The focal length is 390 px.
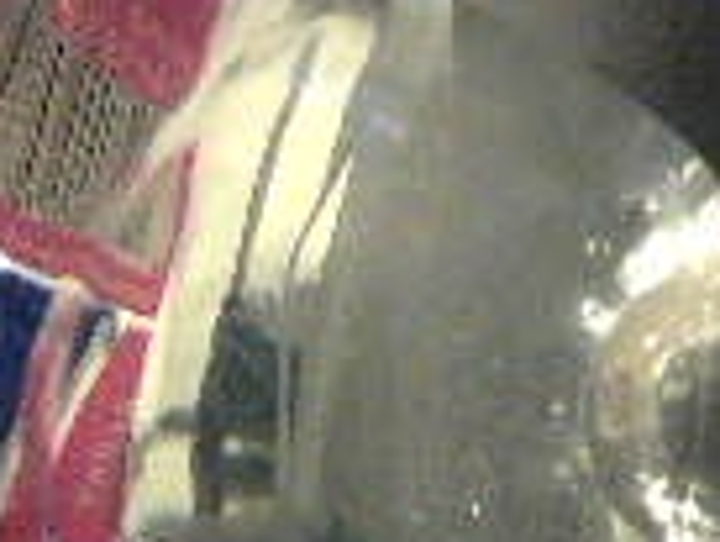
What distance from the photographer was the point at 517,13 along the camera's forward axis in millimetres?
177

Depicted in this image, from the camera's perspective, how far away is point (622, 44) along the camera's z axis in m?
0.08

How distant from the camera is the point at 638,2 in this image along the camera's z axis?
3.15 inches

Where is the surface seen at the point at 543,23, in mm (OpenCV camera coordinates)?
(67, -106, 140)

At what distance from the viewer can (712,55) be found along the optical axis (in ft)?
0.17

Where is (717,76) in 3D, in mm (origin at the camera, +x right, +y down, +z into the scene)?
(63, -39, 49)

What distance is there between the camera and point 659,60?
67mm

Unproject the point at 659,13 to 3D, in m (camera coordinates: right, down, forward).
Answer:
(0.068, -0.068, 0.070)

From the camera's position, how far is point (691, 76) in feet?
0.18

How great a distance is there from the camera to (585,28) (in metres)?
0.10

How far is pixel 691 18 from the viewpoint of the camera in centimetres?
5.9

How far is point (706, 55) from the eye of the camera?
0.173 ft
